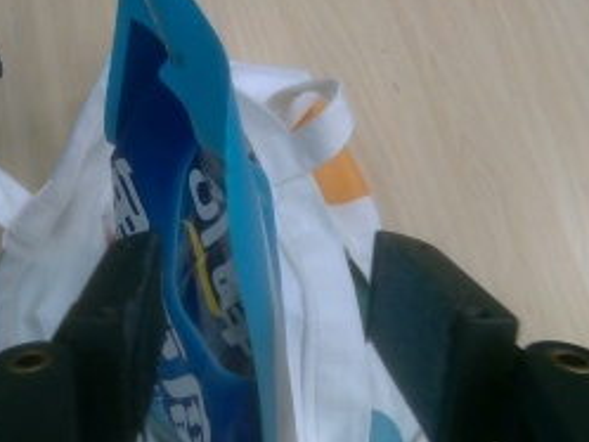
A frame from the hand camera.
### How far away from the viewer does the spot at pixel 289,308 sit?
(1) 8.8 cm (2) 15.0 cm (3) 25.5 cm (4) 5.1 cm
(3)

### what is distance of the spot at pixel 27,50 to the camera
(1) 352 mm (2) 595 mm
(1)

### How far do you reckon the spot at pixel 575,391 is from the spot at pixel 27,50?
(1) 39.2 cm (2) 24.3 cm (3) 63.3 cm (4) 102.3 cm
(1)

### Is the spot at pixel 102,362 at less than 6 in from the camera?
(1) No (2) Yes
(2)

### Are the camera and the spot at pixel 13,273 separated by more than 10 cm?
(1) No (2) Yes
(2)

